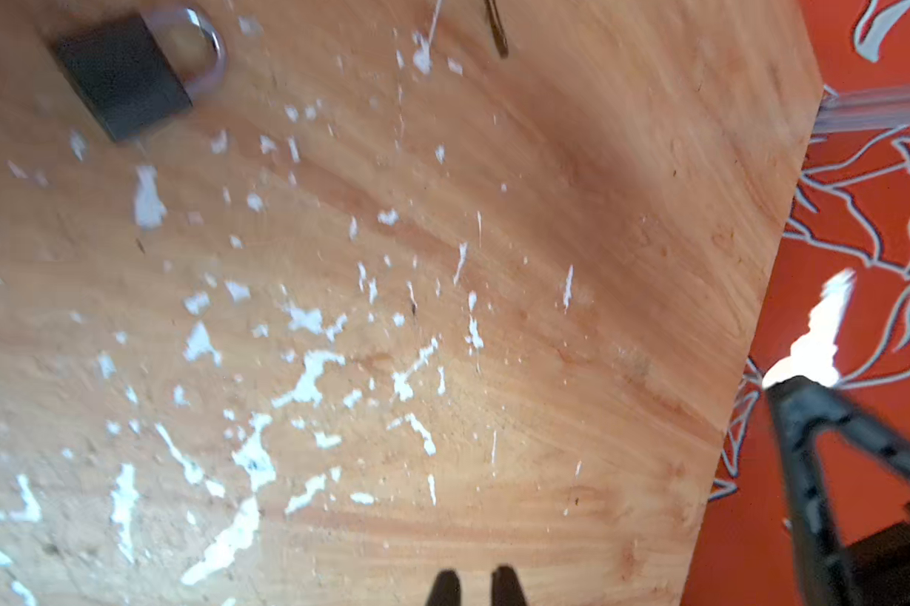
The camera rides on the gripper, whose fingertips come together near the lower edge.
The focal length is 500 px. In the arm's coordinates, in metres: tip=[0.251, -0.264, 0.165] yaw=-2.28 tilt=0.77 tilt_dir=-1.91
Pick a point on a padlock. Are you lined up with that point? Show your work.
Padlock: pixel (135, 75)
Spot straight below the gripper: (212, 377)
Gap right in the image: about -0.017 m
Gap up in the image: about 0.106 m
Image right, in the arm's axes = (cos(yaw), sin(yaw)) = (cos(-2.28), sin(-2.28)) = (-0.651, -0.759)
Image up, in the arm's axes = (-sin(yaw), cos(yaw)) = (0.759, -0.651)
Move = gap right * image right + gap up * image up = -0.017 * (-0.651, -0.759) + 0.106 * (0.759, -0.651) = (0.092, -0.056) m
Target = tip + move = (0.251, -0.264) + (0.092, -0.056) = (0.343, -0.320) m
Distance to move = sqrt(0.092^2 + (-0.056)^2) = 0.108 m
Lined up (within 0.02 m)? 0.108 >= 0.02, so no
